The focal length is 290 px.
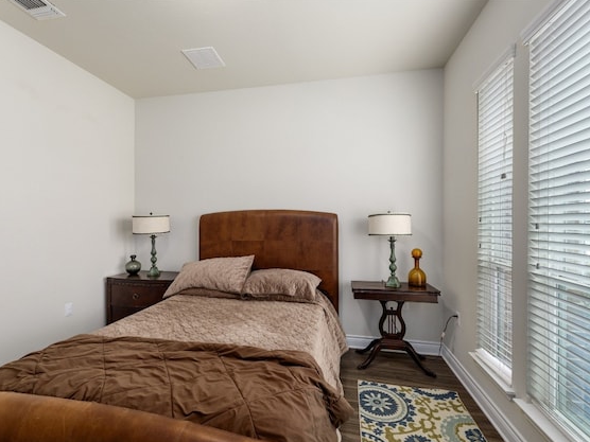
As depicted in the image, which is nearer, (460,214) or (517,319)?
(517,319)

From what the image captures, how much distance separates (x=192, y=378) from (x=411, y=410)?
1552 millimetres

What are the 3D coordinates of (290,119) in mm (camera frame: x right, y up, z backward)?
(-57, 1084, -3088)

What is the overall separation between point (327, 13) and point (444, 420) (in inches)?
111

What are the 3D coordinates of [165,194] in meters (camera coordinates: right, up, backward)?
(-1.54, 0.31, -3.37)

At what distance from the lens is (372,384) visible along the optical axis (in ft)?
7.45

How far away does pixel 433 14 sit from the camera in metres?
2.09

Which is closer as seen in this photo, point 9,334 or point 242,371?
point 242,371

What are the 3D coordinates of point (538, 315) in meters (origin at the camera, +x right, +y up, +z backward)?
(1.19, -0.46, -1.46)

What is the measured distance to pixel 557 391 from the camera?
1.35 meters

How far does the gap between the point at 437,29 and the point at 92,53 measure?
2.87 metres

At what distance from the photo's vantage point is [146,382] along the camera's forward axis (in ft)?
3.76

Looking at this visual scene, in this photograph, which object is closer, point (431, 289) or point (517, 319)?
point (517, 319)

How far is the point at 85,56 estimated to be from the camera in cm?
254

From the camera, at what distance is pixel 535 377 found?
1.48 metres

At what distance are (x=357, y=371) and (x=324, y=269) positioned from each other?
36.2 inches

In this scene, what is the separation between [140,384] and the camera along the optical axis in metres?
1.13

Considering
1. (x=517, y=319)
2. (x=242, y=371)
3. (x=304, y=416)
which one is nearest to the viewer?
(x=304, y=416)

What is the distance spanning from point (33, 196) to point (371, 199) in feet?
9.80

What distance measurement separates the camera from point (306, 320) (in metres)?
2.01

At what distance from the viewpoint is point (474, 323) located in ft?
7.14

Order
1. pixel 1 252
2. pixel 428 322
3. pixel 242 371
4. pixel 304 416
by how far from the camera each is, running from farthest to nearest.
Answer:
pixel 428 322, pixel 1 252, pixel 242 371, pixel 304 416

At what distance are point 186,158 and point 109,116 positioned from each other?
35.1 inches
